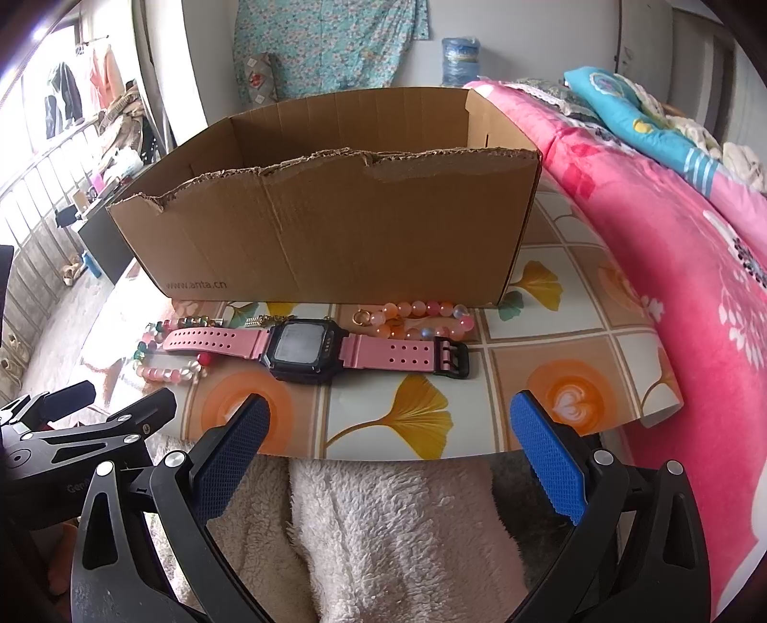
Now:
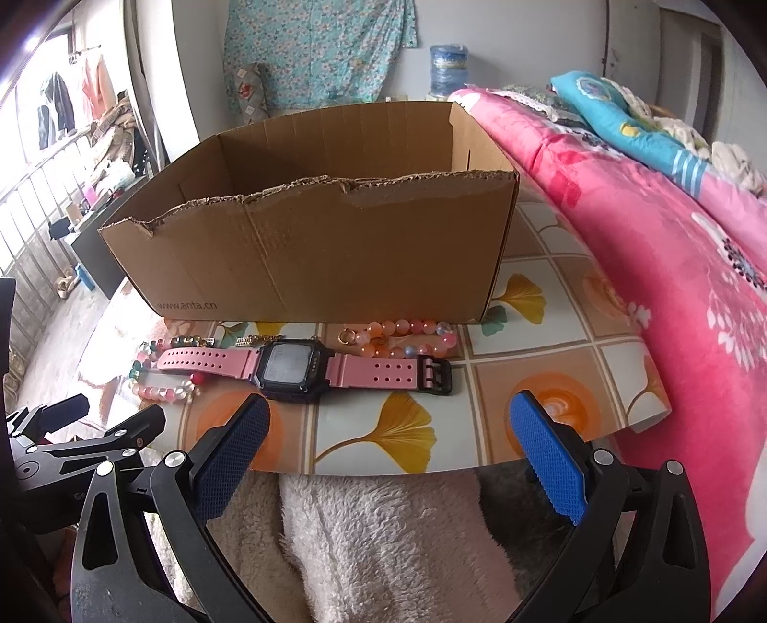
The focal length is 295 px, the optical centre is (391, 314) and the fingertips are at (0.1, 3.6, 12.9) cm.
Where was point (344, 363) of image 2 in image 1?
[358, 344]
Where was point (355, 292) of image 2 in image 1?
[372, 271]
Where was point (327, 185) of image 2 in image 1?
[349, 157]
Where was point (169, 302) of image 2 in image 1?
[177, 282]
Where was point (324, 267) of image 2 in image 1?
[341, 244]
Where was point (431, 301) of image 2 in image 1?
[448, 284]
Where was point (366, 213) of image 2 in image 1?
[387, 188]
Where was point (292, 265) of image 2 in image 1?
[307, 242]
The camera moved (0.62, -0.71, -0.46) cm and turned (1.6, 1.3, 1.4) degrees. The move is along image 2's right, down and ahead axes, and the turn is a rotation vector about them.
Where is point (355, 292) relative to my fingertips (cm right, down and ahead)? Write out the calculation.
Same point in image 1: (372, 271)
Lens distortion: small
Corrected for the turn = (372, 271) rotated by (-1.6, -1.3, -1.4) degrees = (364, 280)
Shift in y = 280 - 292 = -12 px
Pixels from centre = 280 - 314 = -34 px
Depth = (focal length × move down - pixels from centre × move ahead) / shift = (295 × (-0.71) - (-34) × (-0.46)) / (-12) = (-209.45 - 15.64) / (-12) = -225.09 / (-12) = 18.8 cm
Right of the camera = (x - centre x) × depth / focal length = (355 - 391) × 18.8 / 295 = -2.3 cm
Down from the camera = (y - centre y) × depth / focal length = (292 - 314) × 18.8 / 295 = -1.4 cm
From the fingertips = (right, down, depth) - fingertips = (-2.3, -1.4, 18.8) - (0.1, 3.6, 12.9) = (-2.4, -5.0, 5.9) cm
Between the fingers? no
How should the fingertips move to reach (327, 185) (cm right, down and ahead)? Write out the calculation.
Same point in image 1: (349, 157)
Lens distortion: too large to triangulate
Estimated depth ≈ 12.2 cm
Right of the camera ≈ -2.9 cm
Down from the camera ≈ -5.9 cm
From the fingertips = (right, down, depth) - fingertips = (-2.9, -5.9, 12.2) - (0.1, 3.6, 12.9) = (-3.0, -9.5, -0.7) cm
Between the fingers? no
